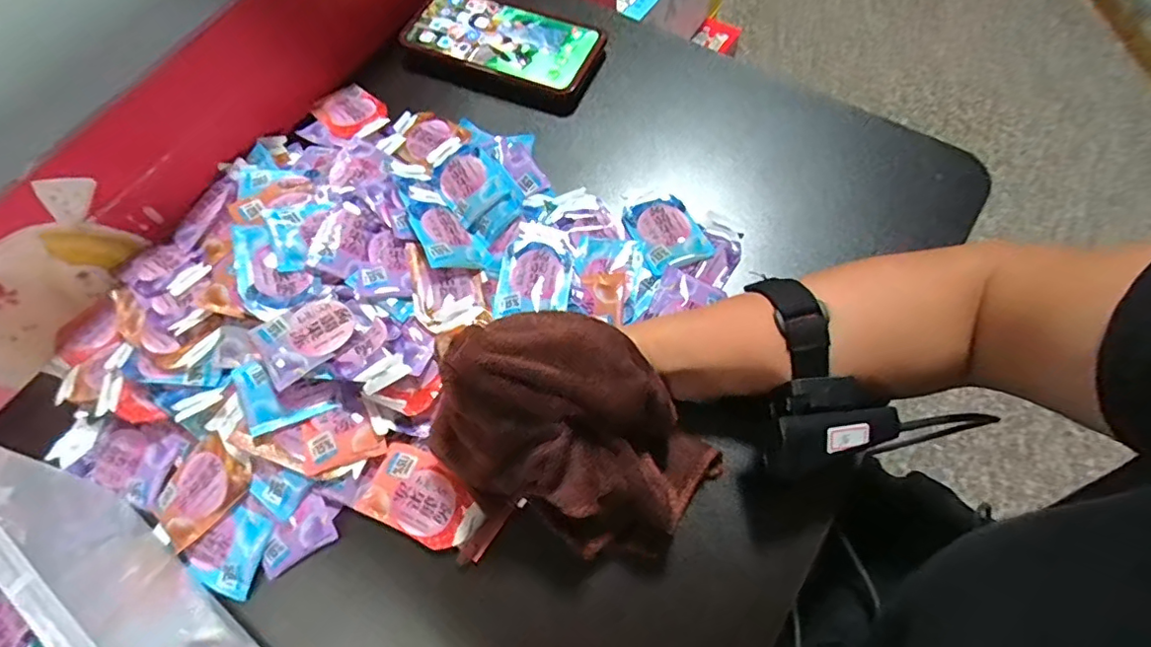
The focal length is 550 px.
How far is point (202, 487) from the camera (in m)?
0.332
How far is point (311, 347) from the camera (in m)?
0.336
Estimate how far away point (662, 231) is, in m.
0.396
